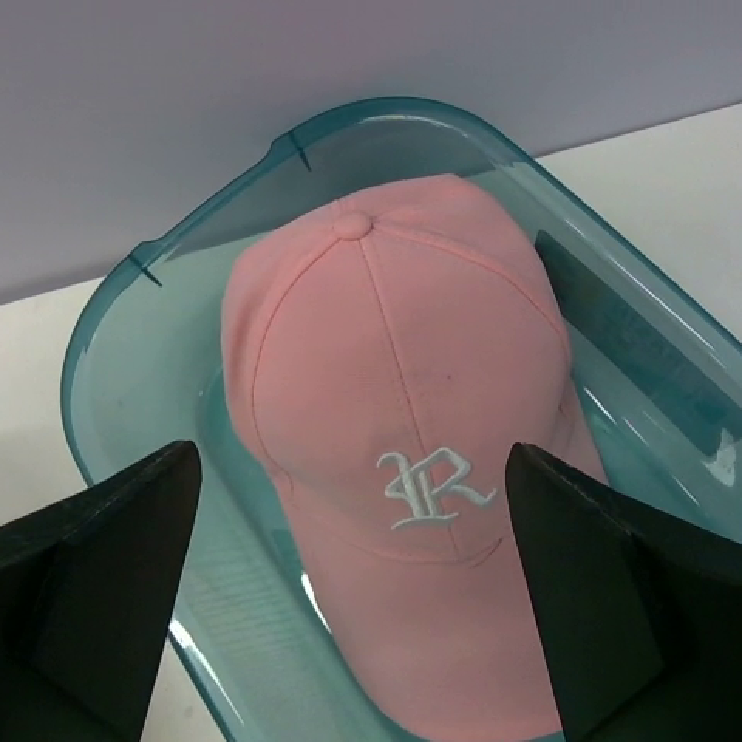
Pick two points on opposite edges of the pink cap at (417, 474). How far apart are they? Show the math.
Physical span ≈ 15.6 cm
Endpoints: (290, 519), (584, 417)
Apparent span = √((584 - 290)² + (519 - 417)²) = 311 px
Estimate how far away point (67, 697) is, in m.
0.084
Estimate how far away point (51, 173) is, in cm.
30.7
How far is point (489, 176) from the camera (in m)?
0.290
